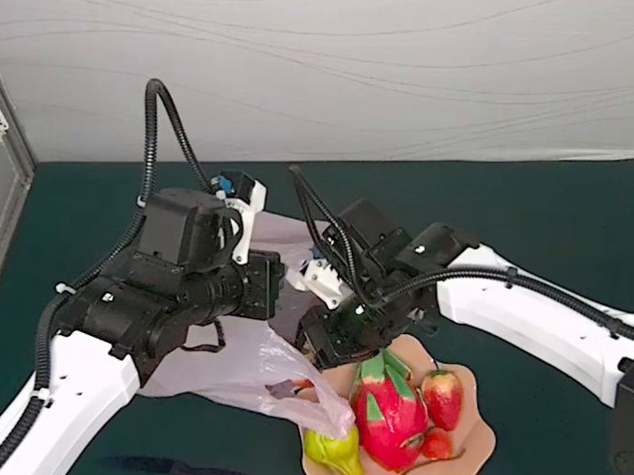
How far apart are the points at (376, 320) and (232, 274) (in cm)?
16.6
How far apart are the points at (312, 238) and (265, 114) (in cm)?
47.2
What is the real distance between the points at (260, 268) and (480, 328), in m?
0.219
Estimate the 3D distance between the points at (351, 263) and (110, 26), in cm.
60.8
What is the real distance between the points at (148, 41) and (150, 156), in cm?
56.7
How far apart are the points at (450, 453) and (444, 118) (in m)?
0.584
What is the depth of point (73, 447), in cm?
48.2
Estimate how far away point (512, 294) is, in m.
0.584
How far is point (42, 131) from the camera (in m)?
1.217
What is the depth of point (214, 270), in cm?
64.1
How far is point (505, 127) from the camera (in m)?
1.215
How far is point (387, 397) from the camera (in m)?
0.840
